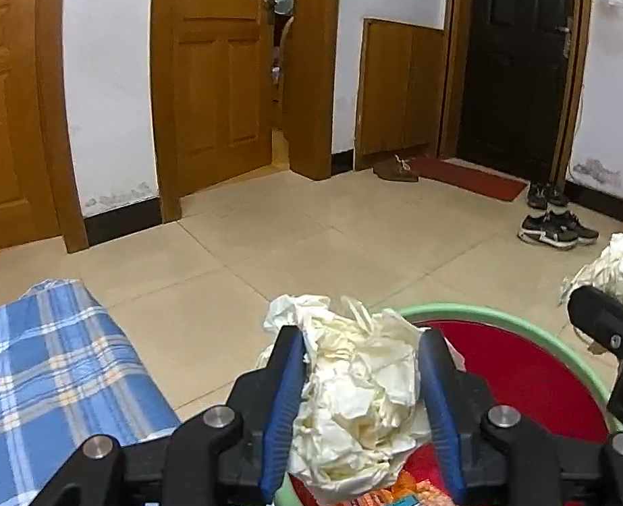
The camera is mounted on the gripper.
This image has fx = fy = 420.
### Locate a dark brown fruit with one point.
The camera can't see the dark brown fruit from here.

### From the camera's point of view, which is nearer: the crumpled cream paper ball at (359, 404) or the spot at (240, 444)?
the spot at (240, 444)

